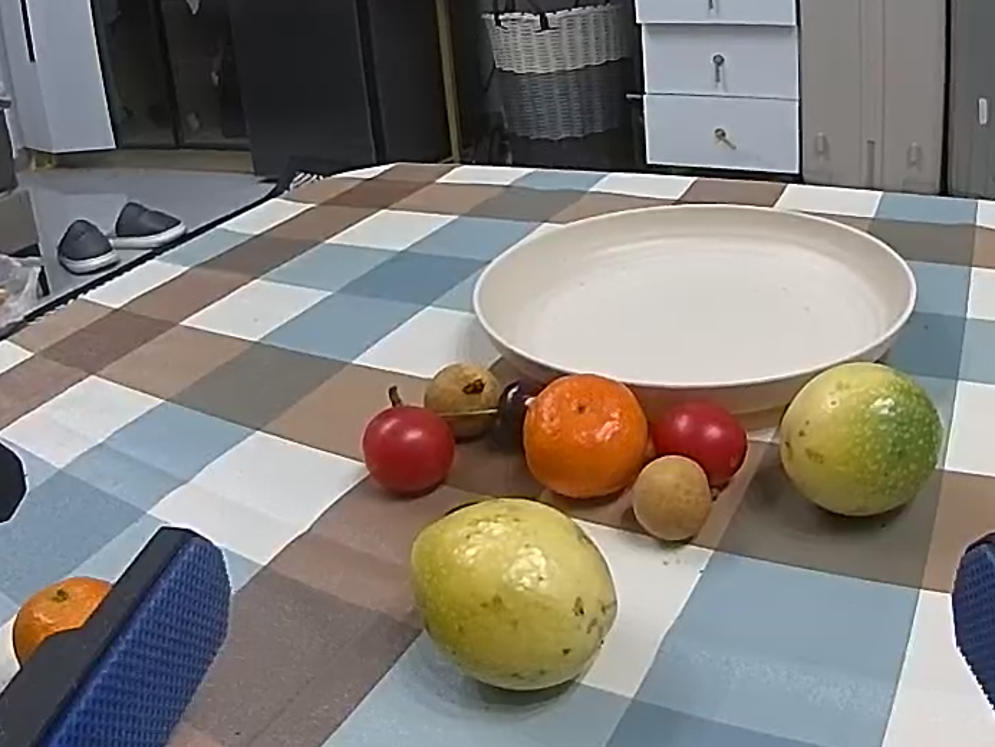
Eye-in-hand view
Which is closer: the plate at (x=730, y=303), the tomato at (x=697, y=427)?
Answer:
tomato
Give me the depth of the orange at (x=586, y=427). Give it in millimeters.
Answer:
309
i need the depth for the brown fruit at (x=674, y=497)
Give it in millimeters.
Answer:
287
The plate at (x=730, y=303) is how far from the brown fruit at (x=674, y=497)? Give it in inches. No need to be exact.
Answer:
8
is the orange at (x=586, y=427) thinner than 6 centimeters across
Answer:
Yep
